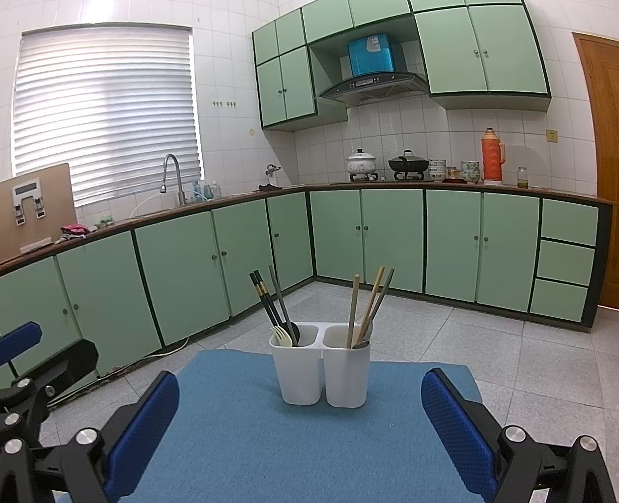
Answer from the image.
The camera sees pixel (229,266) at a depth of 181.6 centimeters.
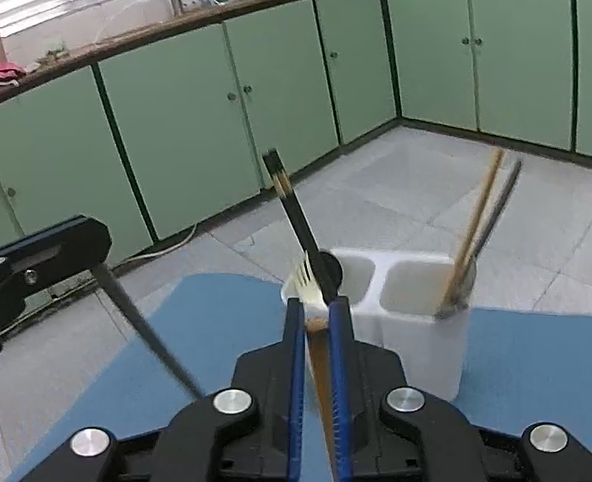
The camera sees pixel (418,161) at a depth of 192.3 centimeters.
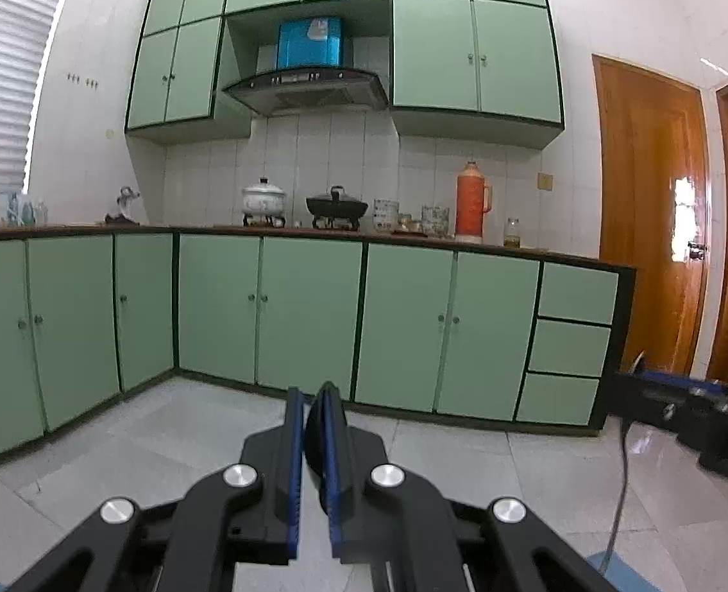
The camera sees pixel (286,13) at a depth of 169.2 centimeters.
